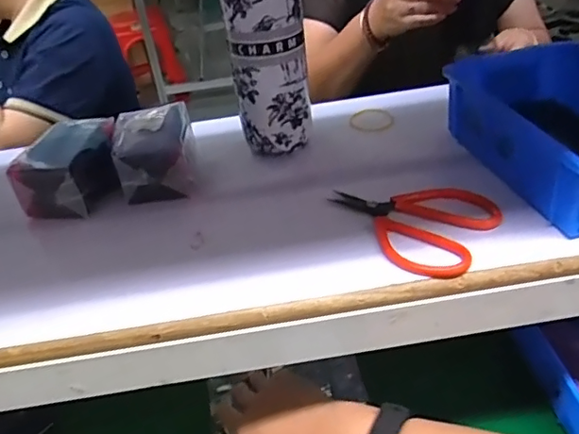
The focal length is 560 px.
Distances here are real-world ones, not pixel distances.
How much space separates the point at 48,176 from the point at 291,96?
212 millimetres

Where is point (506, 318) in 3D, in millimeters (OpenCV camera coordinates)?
(226, 106, 584)

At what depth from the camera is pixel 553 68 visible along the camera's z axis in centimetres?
50.8

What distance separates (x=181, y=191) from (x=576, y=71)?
1.164ft

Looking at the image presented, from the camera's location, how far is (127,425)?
611 millimetres

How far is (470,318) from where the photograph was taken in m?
0.583

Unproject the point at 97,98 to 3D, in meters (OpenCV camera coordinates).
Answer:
(-0.320, -0.198, 0.936)

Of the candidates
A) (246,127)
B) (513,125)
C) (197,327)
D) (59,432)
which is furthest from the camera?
(59,432)

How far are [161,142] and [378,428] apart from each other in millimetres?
277

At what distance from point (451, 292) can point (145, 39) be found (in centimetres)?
261.9

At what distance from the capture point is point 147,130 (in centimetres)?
46.9

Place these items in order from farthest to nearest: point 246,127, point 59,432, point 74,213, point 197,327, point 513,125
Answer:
point 59,432
point 246,127
point 74,213
point 513,125
point 197,327

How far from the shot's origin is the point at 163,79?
281.4 centimetres

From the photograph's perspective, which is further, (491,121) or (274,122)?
(274,122)

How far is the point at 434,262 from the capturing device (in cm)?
37.8

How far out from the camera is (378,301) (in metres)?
0.369

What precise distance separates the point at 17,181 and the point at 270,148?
214mm

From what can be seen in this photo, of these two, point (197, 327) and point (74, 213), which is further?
point (74, 213)

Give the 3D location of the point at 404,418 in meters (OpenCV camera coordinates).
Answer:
(0.083, 0.146, 0.404)

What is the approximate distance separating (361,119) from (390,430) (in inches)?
11.90

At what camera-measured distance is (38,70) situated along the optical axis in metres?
0.867

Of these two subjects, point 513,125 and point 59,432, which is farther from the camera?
point 59,432

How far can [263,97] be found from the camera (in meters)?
0.486
